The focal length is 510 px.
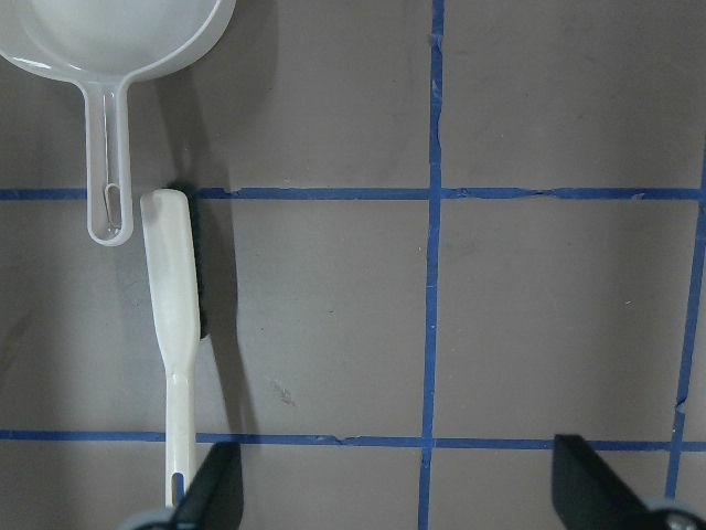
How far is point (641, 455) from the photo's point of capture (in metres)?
0.50

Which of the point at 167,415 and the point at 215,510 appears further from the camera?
the point at 167,415

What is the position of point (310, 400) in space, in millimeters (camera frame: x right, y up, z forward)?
(-44, -131, 499)

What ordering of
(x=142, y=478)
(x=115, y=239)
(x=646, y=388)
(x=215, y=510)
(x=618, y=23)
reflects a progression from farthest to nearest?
1. (x=142, y=478)
2. (x=646, y=388)
3. (x=618, y=23)
4. (x=115, y=239)
5. (x=215, y=510)

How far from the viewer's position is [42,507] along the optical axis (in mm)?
527

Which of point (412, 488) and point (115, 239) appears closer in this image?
point (115, 239)

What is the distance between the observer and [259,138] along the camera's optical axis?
1.507 ft

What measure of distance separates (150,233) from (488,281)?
29.9cm

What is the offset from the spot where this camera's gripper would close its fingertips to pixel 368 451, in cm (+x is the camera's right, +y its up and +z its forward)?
(0.2, -12.6, 34.6)

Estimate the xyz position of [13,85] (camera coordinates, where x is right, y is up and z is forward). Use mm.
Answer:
(-308, 162, 460)

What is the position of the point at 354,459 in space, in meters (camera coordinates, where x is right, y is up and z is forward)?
(-0.001, -0.193, 0.508)

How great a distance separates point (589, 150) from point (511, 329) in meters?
0.17

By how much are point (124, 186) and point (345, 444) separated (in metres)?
0.31

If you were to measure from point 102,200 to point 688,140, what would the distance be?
1.615 feet

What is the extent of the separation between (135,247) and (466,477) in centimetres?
38.9

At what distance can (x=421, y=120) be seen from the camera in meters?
0.45

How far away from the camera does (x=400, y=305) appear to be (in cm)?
48.1

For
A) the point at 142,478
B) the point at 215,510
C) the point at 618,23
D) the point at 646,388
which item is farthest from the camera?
the point at 142,478

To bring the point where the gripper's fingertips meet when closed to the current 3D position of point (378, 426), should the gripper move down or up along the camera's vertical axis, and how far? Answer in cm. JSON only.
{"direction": "down", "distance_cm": 10.0}

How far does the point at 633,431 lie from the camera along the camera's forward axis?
49.4 centimetres

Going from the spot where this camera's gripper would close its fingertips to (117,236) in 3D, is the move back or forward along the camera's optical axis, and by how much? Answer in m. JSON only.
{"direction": "forward", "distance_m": 0.223}

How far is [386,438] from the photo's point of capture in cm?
50.4

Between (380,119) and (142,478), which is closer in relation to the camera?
(380,119)

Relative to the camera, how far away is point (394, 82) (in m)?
0.45

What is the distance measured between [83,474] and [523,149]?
53.3 centimetres

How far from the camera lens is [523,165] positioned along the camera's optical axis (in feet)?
1.49

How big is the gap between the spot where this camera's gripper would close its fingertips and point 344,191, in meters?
0.33
